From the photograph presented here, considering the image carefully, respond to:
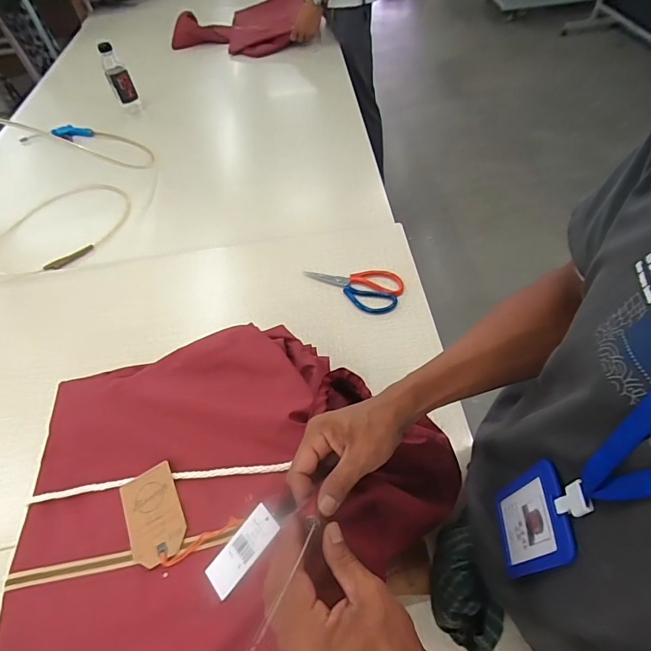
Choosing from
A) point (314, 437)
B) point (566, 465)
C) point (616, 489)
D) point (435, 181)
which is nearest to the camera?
point (616, 489)

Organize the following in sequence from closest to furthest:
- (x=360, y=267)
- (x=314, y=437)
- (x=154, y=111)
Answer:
(x=314, y=437) → (x=360, y=267) → (x=154, y=111)

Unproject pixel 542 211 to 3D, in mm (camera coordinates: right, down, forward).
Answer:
(1142, -600, 2148)

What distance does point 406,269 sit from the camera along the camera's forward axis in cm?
80.5

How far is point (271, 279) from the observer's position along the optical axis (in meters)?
0.833

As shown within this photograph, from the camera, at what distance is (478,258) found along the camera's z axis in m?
2.051

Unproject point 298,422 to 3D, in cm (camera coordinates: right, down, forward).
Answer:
(-3.0, 10.6, 44.7)

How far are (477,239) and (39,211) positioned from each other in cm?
184.5

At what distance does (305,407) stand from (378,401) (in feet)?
0.356

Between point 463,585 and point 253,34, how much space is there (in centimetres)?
200.0

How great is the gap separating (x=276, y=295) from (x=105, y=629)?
56.0 centimetres

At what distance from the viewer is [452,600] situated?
1.318 feet

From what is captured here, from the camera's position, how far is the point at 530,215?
2.138m

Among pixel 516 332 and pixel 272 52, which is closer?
pixel 516 332

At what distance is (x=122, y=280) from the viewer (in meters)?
0.858

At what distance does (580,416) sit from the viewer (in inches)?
9.97

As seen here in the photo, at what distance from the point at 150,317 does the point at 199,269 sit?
145 millimetres

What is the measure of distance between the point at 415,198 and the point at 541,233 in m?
0.663

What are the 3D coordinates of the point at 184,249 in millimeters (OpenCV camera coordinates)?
(-314, -168, 908)

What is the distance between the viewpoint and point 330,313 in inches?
30.04

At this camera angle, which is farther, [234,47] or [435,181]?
[435,181]

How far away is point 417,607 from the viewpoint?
0.477m

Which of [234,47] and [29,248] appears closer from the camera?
[29,248]
